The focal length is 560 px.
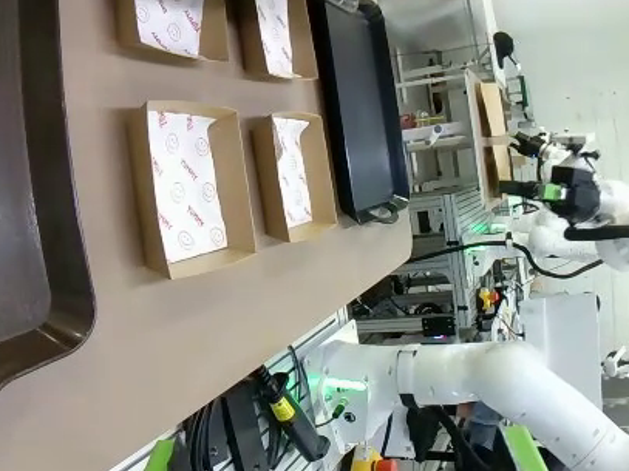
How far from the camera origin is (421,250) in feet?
8.094

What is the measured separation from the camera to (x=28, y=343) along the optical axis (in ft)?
1.058

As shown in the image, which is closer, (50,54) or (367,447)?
(50,54)

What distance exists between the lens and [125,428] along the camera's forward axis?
401 mm

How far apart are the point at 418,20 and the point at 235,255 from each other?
398.4 centimetres

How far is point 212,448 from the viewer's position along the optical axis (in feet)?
2.261

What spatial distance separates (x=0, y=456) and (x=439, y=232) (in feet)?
7.627

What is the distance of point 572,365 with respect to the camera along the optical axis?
235.1cm

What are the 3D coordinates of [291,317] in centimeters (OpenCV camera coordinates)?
(-2.8, 9.6, 65.5)

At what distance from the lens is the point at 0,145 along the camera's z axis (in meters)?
0.324

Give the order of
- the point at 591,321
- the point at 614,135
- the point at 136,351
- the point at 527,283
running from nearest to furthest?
the point at 136,351 → the point at 591,321 → the point at 527,283 → the point at 614,135

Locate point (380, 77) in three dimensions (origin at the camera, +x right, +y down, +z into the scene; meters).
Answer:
(0.120, -0.293, 1.003)

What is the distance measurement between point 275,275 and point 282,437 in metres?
0.365

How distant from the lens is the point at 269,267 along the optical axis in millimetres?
618

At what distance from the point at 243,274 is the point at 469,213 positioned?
6.931 ft

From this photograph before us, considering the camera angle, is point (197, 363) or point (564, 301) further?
point (564, 301)

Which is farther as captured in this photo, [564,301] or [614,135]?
[614,135]

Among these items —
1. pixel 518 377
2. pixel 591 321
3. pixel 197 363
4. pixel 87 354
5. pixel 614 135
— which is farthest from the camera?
pixel 614 135

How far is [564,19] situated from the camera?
3946 millimetres

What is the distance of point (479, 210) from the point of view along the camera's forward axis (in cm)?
267.5

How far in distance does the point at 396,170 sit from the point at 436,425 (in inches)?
71.02

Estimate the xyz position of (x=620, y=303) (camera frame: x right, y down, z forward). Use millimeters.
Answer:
(2405, 521, 3929)

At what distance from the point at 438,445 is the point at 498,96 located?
1724 mm
